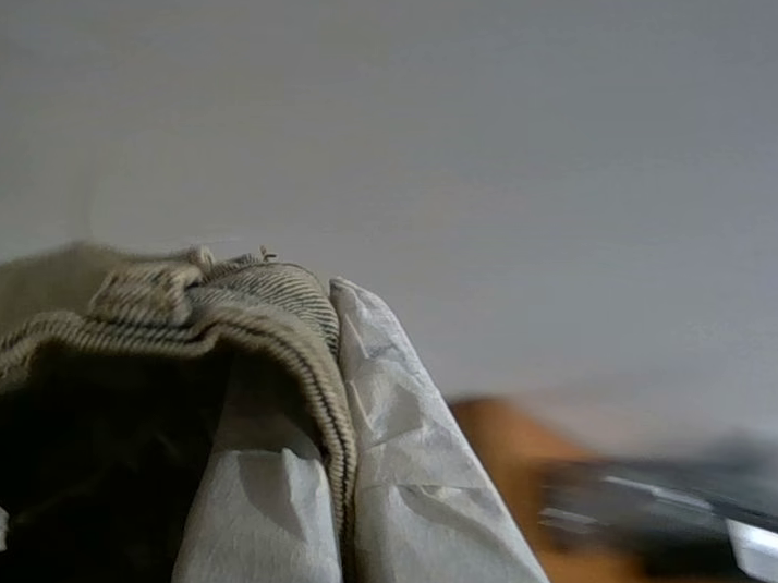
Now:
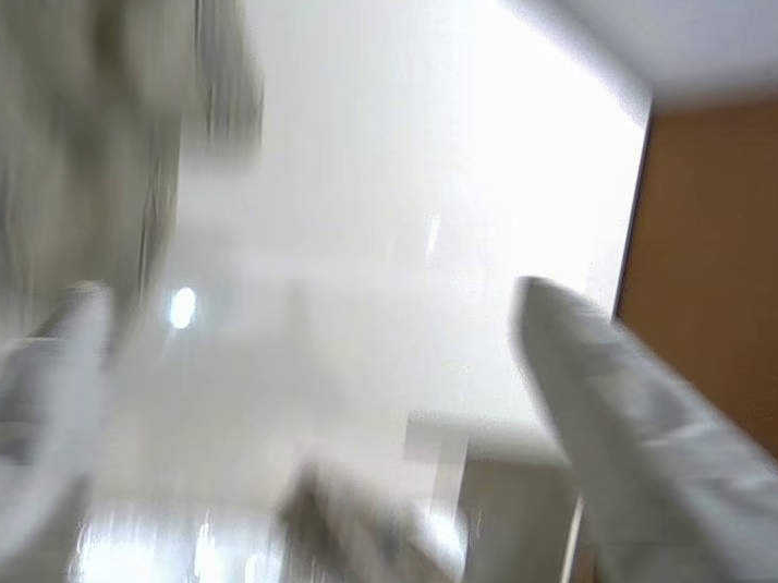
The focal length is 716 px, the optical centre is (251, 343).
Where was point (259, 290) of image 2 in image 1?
out of view
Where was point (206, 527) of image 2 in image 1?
out of view
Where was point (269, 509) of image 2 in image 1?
out of view
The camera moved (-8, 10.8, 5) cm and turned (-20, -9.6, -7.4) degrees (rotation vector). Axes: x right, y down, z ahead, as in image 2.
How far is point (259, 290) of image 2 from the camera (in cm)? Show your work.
In image 1: out of view, so can't triangulate
Depth by eye ≈ 43.1 cm
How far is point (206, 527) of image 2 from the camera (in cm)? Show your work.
In image 1: out of view, so can't triangulate
Depth by eye ≈ 64.1 cm
